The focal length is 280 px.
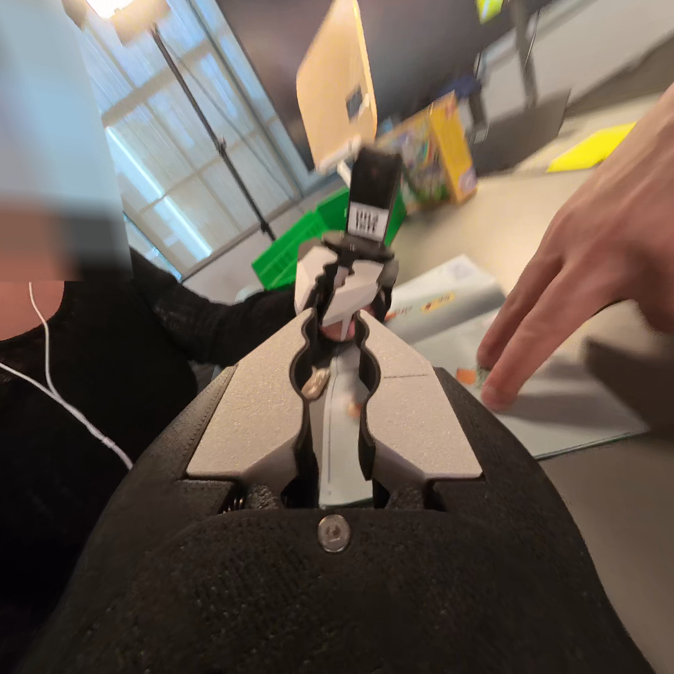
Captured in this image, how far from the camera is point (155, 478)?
2.47 inches

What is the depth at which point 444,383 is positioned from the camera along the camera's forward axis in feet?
0.290

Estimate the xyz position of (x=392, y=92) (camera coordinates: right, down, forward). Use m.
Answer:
(0.290, -1.273, 1.472)

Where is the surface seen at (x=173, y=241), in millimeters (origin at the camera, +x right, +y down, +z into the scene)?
(-1646, -961, 2842)

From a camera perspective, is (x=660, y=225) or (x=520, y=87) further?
(x=520, y=87)

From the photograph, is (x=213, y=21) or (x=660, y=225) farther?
(x=213, y=21)

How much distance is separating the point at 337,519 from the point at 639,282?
0.158 m

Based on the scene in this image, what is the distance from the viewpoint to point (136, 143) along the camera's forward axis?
2503mm

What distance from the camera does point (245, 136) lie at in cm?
264.1

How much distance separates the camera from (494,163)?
22.08 inches

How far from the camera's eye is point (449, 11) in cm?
137.7

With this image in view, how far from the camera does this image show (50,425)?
0.826 feet

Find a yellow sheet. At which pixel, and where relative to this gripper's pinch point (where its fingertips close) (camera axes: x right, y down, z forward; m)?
[590,149], offset (0.335, -0.233, 0.219)

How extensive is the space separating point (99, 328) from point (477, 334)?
1.320 ft

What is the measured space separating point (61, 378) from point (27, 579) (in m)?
0.161

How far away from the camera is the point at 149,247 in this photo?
2.819 metres

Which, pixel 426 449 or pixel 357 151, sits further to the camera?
pixel 357 151

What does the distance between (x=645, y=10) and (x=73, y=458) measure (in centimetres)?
548.4
